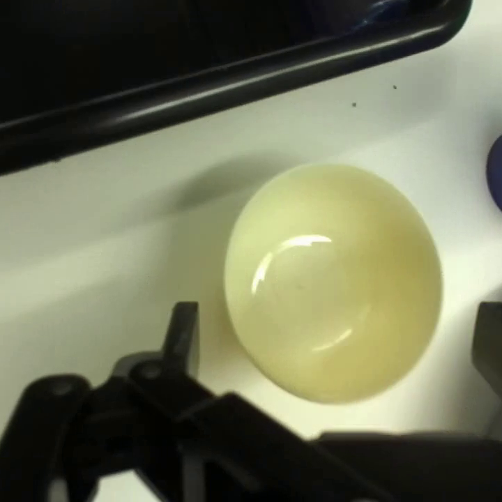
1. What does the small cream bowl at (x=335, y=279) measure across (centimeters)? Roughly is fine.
8 cm
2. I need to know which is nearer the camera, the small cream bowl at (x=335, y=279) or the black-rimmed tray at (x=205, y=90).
the black-rimmed tray
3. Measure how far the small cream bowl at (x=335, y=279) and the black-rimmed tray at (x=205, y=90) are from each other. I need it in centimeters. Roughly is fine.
9 cm
